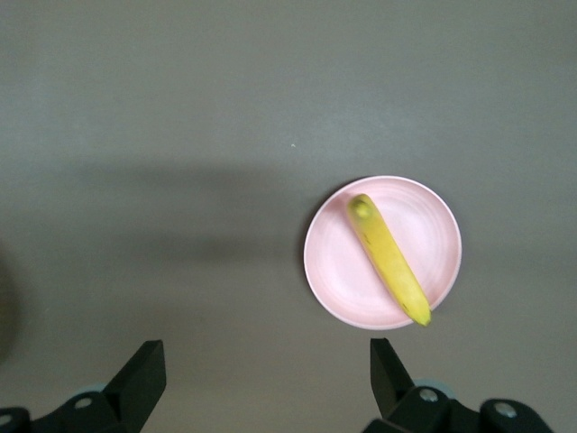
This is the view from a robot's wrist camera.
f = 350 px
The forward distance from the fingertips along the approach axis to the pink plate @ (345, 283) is 285 mm.
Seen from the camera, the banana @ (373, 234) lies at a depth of 396 mm.
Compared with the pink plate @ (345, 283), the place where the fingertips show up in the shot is lower.
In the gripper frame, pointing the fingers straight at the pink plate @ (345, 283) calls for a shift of 85 mm to the right and 59 mm down.
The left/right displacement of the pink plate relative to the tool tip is 85 mm to the right.
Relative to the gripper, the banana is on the right.
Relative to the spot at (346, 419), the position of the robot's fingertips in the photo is higher.
